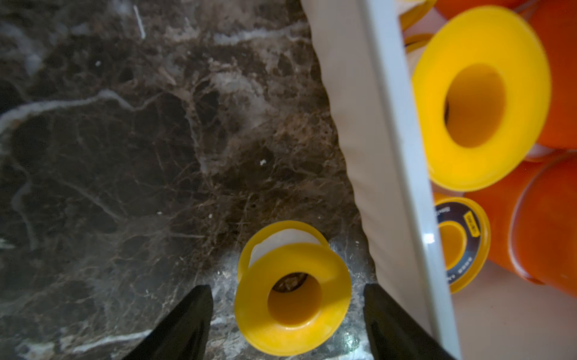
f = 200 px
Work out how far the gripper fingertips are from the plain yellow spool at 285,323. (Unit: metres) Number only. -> 0.016
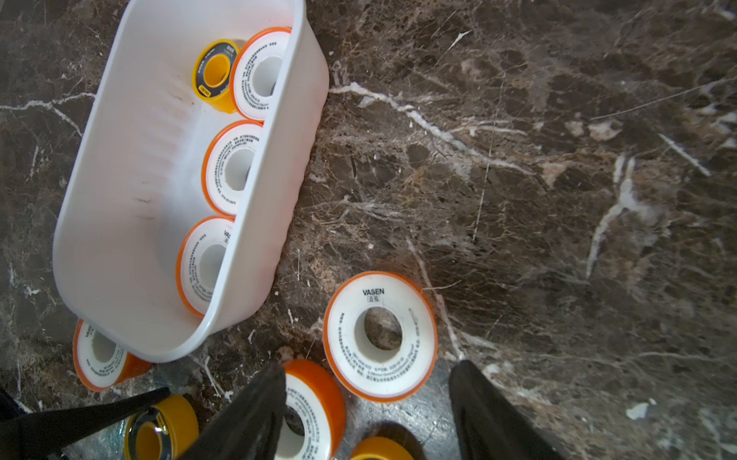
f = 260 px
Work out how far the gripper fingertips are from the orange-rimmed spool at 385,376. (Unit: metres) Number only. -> 0.068
